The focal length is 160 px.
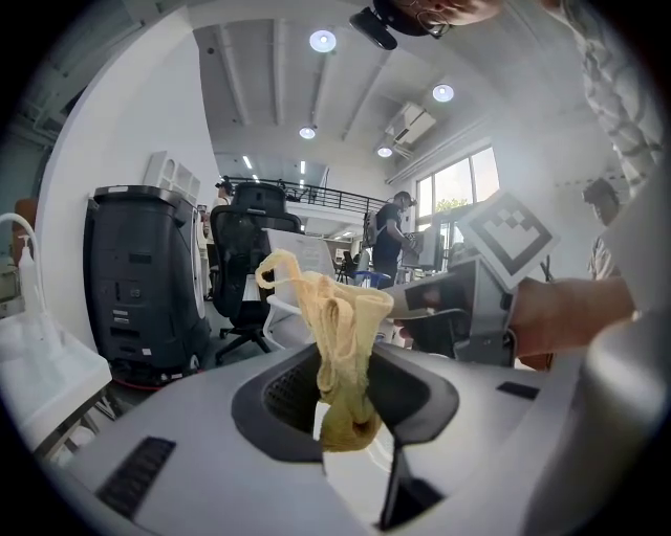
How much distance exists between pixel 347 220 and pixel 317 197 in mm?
1489

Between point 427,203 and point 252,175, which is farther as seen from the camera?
point 252,175

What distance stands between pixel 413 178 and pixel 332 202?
334.0 cm

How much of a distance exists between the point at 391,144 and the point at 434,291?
6672 millimetres

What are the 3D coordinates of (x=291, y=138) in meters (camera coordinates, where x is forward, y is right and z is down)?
(4.971, -1.768, -4.900)

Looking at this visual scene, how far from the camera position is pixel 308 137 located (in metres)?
4.338

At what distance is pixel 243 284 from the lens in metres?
0.819

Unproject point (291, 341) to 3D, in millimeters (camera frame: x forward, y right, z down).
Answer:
(620, -195, 320)

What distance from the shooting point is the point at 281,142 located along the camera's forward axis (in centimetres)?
497.4

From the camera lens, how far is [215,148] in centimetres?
436.2

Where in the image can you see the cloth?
(338, 334)

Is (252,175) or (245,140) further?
(252,175)

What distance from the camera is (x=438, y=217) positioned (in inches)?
186.34

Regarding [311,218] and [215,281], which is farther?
[311,218]

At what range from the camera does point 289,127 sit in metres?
4.692

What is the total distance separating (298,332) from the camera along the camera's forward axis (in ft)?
2.147

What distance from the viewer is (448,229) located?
172.65 inches

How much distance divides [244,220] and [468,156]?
5958 mm

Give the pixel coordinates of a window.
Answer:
[457,187]
